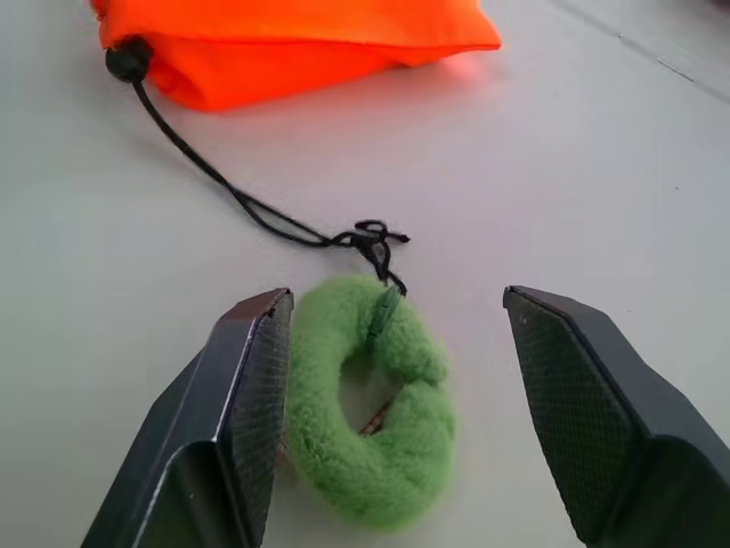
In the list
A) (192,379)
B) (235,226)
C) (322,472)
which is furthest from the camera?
(235,226)

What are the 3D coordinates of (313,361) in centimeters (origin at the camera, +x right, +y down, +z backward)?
(-1.3, 2.5, -12.6)

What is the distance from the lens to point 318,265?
0.163 m

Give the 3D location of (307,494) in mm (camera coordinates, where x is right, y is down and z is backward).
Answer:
(-14, 58, -118)

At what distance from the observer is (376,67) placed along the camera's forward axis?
22.6 centimetres

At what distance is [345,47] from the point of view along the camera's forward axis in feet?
0.682

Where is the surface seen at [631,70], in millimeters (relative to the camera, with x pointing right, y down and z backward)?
(159, -119, -260)

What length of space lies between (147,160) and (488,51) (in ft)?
0.623

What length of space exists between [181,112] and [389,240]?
0.111 meters

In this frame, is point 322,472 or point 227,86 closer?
point 322,472

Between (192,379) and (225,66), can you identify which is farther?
(225,66)

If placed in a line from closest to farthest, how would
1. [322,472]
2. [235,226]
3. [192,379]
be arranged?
[192,379] < [322,472] < [235,226]

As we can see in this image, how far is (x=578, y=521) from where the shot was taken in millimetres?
70

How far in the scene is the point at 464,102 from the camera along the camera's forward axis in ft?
0.739

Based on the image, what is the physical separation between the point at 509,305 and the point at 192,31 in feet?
0.534

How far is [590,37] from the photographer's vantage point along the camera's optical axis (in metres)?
0.275

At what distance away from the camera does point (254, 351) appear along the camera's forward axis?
7.3 cm

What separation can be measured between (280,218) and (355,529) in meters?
0.109

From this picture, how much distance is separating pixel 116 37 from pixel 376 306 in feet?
0.480

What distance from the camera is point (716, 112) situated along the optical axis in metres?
0.245

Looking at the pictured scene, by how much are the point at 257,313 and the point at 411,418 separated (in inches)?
2.54

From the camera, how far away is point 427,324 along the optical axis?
14.9 cm
